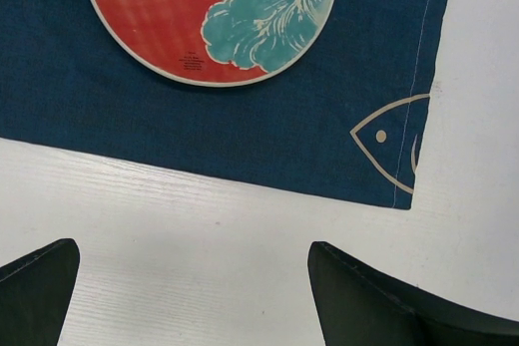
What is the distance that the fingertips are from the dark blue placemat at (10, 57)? roughly 26.7 cm
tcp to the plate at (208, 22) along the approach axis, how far 24.7 cm from the fingertips.
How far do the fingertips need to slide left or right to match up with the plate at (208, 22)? Just about 0.5 cm right.
